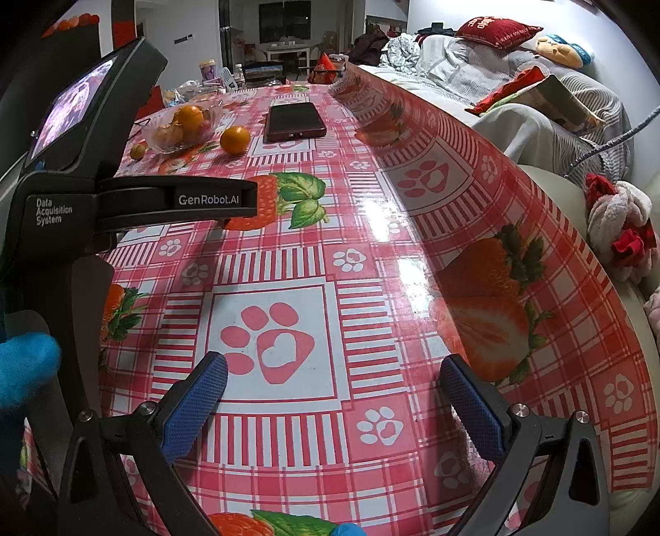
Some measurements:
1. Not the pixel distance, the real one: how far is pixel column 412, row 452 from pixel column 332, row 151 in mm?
265
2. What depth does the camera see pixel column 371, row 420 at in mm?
96
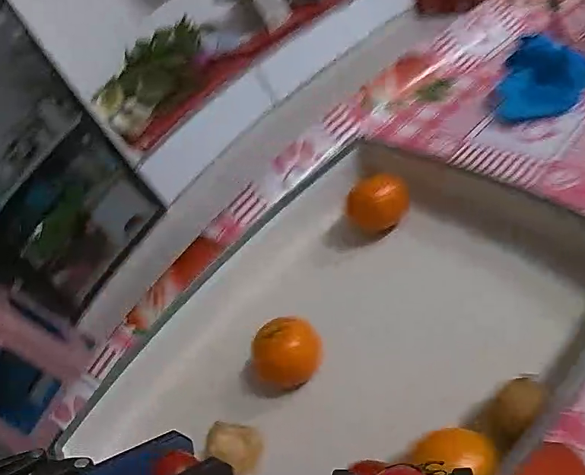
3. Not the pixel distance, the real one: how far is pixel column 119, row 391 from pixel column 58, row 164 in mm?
1292
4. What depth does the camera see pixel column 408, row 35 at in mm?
1887
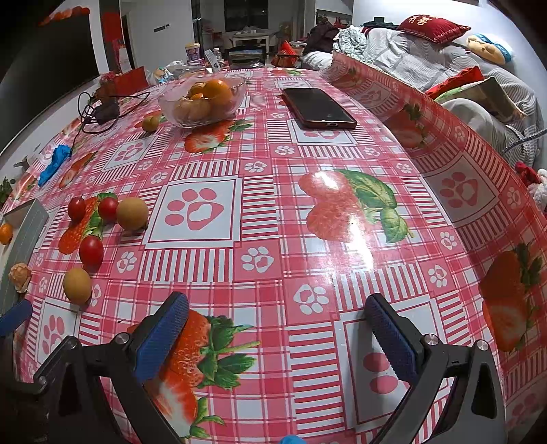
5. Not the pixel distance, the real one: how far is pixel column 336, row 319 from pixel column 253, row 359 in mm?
49
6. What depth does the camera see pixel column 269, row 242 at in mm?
135
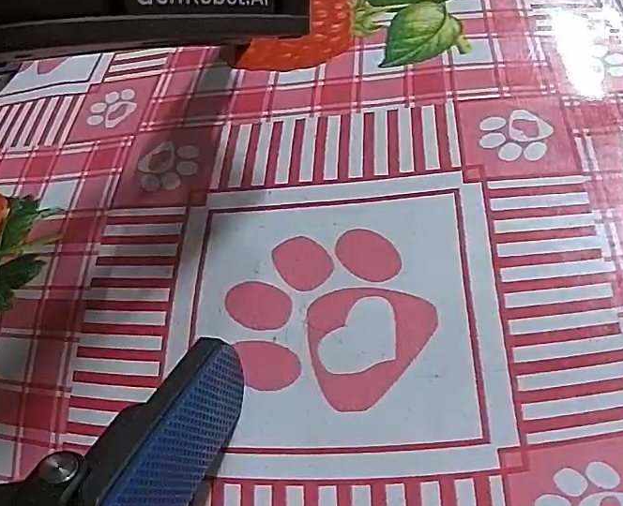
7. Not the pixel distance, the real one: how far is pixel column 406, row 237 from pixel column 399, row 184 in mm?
16
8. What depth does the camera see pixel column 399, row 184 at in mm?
141
